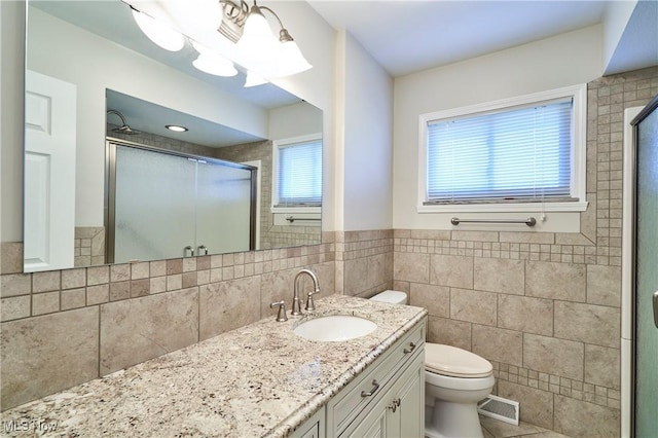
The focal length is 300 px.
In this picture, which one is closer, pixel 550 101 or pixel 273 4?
pixel 273 4

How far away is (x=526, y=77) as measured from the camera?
6.82 ft

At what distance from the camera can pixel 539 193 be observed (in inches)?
80.0

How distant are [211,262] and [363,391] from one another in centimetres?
73

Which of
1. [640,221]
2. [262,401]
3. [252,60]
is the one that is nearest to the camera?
[262,401]

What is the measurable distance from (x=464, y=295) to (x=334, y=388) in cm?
174

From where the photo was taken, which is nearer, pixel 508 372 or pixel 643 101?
pixel 643 101

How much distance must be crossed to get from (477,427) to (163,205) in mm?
2065

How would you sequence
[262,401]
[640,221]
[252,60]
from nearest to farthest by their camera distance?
[262,401] → [252,60] → [640,221]

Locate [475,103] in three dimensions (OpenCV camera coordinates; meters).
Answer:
(1.09, -0.86, 2.25)

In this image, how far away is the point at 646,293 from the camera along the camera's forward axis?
1548 mm

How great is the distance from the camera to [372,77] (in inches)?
90.0

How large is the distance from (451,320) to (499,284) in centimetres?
44

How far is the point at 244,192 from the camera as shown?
1379mm

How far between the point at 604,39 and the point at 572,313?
1679 mm

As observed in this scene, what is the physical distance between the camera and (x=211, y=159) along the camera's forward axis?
1.23 m

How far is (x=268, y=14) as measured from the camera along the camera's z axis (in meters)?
1.49

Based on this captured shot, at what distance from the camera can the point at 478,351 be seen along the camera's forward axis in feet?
7.23

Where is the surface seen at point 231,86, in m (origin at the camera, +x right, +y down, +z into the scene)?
(-0.42, -0.57, 1.30)

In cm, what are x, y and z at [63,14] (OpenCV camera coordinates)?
(-73, -56, 83)

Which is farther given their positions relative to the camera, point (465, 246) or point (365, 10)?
point (465, 246)

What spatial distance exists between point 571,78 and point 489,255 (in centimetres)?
125

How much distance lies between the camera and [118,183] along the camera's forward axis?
37.2 inches
